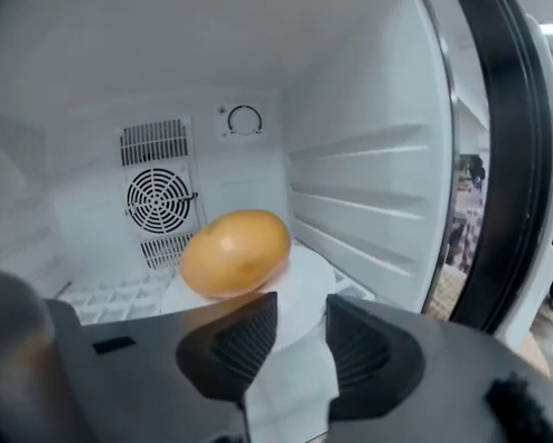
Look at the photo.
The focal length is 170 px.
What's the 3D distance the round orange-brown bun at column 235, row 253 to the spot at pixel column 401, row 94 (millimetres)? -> 141 mm
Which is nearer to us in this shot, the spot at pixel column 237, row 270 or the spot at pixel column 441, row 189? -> the spot at pixel column 441, row 189
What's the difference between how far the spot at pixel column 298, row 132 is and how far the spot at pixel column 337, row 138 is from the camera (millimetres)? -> 53 mm
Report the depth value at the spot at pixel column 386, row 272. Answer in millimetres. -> 105 mm
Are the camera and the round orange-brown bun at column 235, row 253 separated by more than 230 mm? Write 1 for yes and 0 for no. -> 0
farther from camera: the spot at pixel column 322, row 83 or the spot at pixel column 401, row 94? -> the spot at pixel column 322, row 83
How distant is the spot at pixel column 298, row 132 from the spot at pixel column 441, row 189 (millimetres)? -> 155 mm
